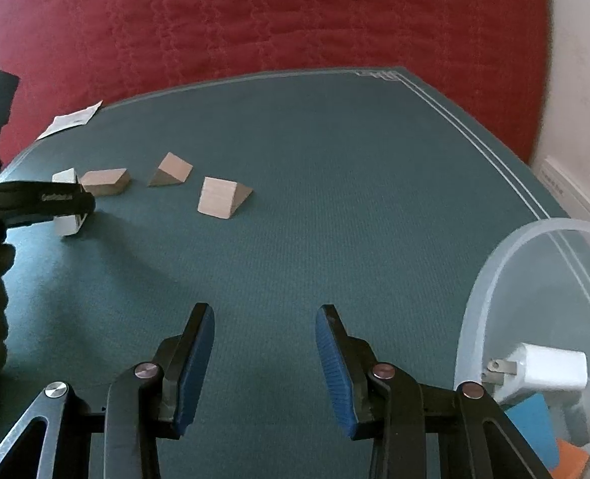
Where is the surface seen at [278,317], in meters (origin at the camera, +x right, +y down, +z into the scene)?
(-0.008, 0.041, 0.162)

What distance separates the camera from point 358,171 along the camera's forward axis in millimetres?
261

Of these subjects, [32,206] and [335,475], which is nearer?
[335,475]

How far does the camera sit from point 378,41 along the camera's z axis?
0.54 metres

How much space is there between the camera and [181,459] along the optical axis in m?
0.10

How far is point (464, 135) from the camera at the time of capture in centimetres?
30.6

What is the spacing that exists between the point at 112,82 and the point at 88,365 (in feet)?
2.11

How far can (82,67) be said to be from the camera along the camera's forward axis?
49.6 cm

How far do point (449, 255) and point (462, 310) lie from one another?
0.04m

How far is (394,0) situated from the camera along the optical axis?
1.554 feet

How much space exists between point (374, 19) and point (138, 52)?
0.50 metres

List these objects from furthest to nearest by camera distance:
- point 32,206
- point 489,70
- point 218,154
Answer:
point 489,70
point 218,154
point 32,206

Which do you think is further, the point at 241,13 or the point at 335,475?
the point at 241,13

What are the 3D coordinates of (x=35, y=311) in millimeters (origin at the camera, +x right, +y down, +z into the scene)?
(-185, 55, 163)

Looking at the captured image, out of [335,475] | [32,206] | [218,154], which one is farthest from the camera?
[218,154]

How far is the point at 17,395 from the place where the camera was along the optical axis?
114 millimetres

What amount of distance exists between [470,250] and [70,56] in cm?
79.9

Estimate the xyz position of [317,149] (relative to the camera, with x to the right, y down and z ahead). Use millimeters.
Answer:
(23, -88, 295)

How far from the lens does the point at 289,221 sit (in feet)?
0.72

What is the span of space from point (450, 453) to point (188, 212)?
229 millimetres

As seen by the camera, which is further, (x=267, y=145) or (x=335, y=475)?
(x=267, y=145)

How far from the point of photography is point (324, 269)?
18.4 centimetres

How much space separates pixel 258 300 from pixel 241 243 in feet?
0.16
